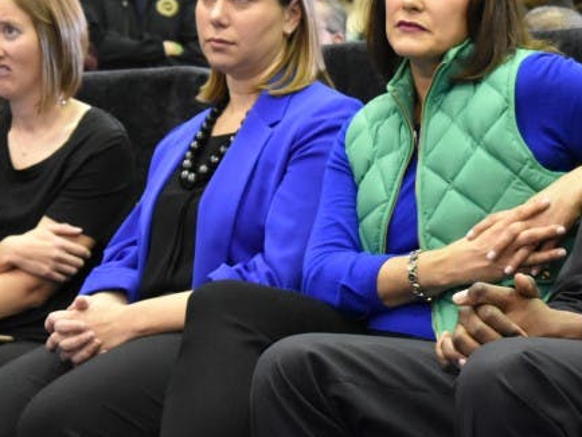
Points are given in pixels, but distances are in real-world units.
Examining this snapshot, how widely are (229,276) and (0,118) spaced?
0.89m

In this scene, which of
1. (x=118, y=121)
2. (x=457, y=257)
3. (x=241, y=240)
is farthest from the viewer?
(x=118, y=121)

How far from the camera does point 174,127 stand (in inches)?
151

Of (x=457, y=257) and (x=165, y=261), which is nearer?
(x=457, y=257)

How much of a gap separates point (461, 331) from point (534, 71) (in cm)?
60

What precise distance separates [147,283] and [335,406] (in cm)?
89

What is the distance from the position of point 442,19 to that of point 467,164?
240mm

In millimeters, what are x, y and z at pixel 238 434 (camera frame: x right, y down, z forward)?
(-76, 317, 2704)

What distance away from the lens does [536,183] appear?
2738 millimetres

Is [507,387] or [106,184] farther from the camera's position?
[106,184]

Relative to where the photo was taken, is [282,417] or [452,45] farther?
[452,45]

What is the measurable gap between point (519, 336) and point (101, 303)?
1.12m

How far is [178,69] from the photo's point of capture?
387 cm

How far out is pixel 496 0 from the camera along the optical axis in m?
2.83

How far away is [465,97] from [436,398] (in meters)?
0.59

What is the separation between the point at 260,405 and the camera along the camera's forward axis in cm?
243

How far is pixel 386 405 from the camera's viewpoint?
2383mm

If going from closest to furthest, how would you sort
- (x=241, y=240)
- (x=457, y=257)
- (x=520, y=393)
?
(x=520, y=393)
(x=457, y=257)
(x=241, y=240)

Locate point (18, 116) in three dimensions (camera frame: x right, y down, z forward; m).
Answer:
(-0.54, -0.20, 3.65)

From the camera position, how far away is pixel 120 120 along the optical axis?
390 centimetres

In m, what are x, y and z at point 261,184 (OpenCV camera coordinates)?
(-0.05, -0.06, 3.10)

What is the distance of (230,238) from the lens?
3115mm

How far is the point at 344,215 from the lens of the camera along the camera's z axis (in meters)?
2.88
